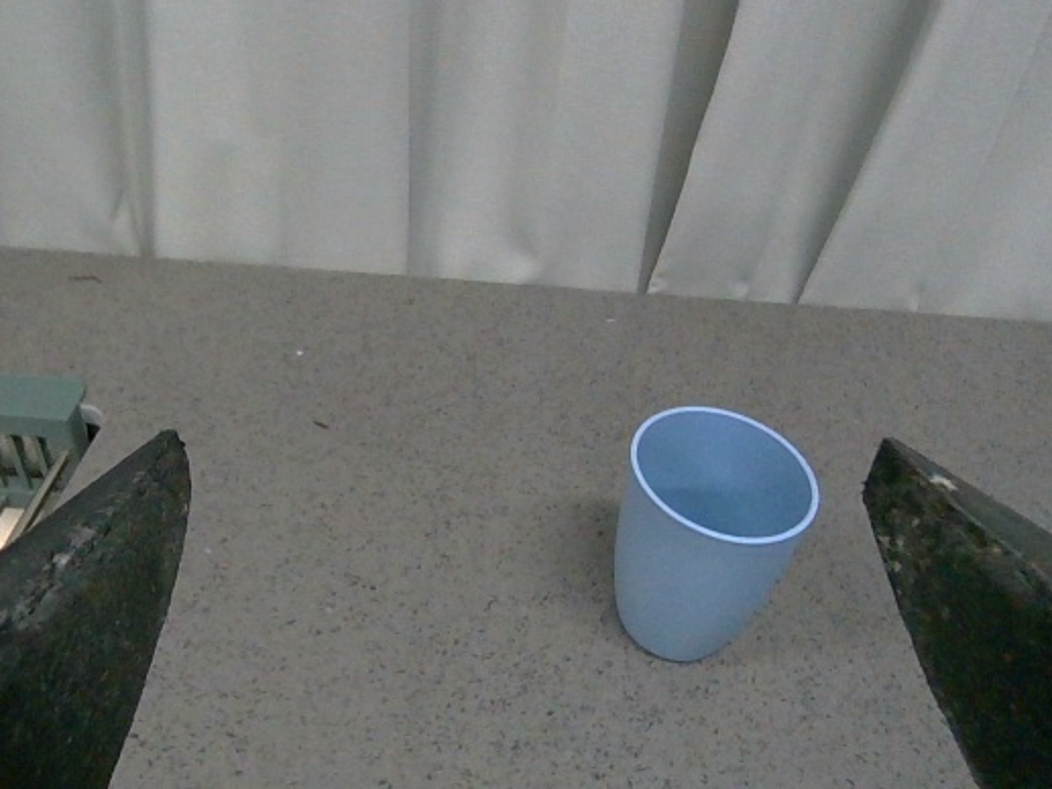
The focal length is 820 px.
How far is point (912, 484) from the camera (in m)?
0.090
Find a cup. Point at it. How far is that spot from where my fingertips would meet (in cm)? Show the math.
Where the fingertips would meet: at (518, 484), depth ≈ 10.2 cm
Cup: at (721, 495), depth ≈ 39.3 cm
Ahead = object depth - fingertip depth = 39.3 - 10.2 = 29.1 cm
Right of the fingertips ≈ 12.4 cm
Down from the fingertips ≈ 6.7 cm
Distance = √(ahead² + right² + down²) = √(29.1² + 12.4² + 6.7²) = 32.3 cm
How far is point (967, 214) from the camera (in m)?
0.621
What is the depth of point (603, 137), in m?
0.582
